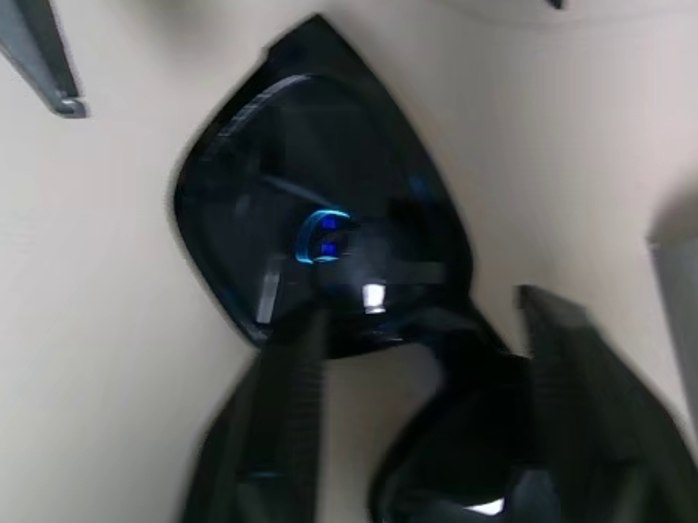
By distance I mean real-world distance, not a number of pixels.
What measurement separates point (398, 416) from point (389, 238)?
0.123 ft

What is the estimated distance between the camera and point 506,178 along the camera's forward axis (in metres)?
0.135

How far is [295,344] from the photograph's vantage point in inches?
4.17

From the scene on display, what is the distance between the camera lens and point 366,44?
132 millimetres

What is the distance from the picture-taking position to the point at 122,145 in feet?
0.401

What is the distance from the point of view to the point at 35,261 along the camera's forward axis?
4.64 inches

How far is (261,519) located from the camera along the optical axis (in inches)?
3.21

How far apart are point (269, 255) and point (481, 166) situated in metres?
0.050

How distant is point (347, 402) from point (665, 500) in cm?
6.6

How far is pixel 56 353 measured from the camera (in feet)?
0.384

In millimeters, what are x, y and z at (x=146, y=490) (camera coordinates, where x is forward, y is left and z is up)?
(117, 39, -44)

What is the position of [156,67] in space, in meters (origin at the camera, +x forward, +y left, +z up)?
(0.125, 0.038, 0.038)

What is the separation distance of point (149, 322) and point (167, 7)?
6.3 cm

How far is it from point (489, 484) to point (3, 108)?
11.7 cm

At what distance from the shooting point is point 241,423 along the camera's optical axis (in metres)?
0.088

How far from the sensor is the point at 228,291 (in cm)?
12.4

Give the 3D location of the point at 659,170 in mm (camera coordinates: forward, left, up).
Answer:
(142, -74, 21)

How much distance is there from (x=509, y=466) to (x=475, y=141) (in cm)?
6.8
